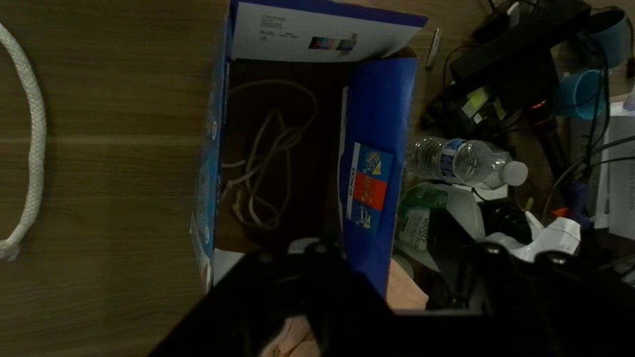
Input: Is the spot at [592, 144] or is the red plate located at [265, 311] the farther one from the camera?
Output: Red plate not found.
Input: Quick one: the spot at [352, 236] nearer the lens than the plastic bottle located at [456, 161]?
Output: Yes.
